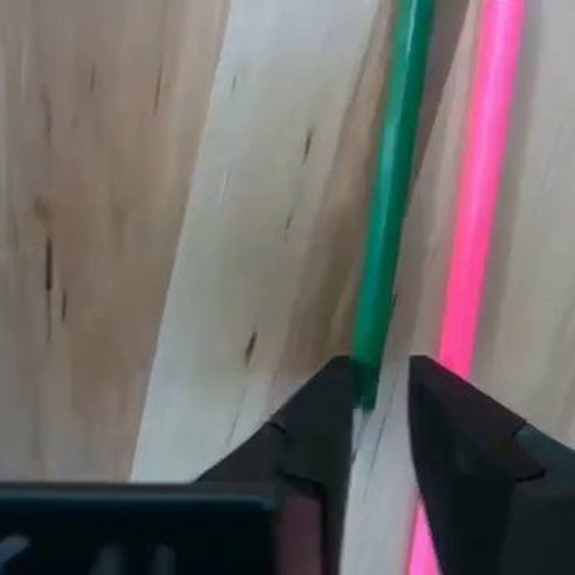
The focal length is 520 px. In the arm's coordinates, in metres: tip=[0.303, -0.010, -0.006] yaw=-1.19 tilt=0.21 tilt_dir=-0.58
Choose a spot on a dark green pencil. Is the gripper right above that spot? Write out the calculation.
Dark green pencil: pixel (388, 208)
Spot straight below the gripper: (383, 375)
Error right in the image ≈ 0.000 m
Error up in the image ≈ 0.037 m
Image right, in the arm's axes = (cos(yaw), sin(yaw)) = (cos(-1.19), sin(-1.19)) = (0.372, -0.928)
Image up, in the arm's axes = (-sin(yaw), cos(yaw)) = (0.928, 0.372)
Move = error right × image right + error up × image up = 0.000 × (0.372, -0.928) + 0.037 × (0.928, 0.372) = (0.034, 0.014) m
New position = tip + move = (0.303, -0.010) + (0.034, 0.014) = (0.337, 0.004) m
Distance to move = √(0.034² + 0.014²) = 0.037 m
Lined up (within 0.02 m)? 0.037 ≥ 0.02, so no
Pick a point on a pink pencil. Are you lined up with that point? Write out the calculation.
Pink pencil: pixel (478, 192)
Spot straight below the gripper: (383, 375)
Error right in the image ≈ 0.020 m
Error up in the image ≈ 0.039 m
Image right, in the arm's axes = (cos(yaw), sin(yaw)) = (cos(-1.19), sin(-1.19)) = (0.372, -0.928)
Image up, in the arm's axes = (-sin(yaw), cos(yaw)) = (0.928, 0.372)
Move = error right × image right + error up × image up = 0.020 × (0.372, -0.928) + 0.039 × (0.928, 0.372) = (0.044, -0.004) m
New position = tip + move = (0.303, -0.010) + (0.044, -0.004) = (0.347, -0.014) m
Distance to move = √(0.044² + (-0.004)²) = 0.044 m
Lined up (within 0.02 m)? 0.044 ≥ 0.02, so no
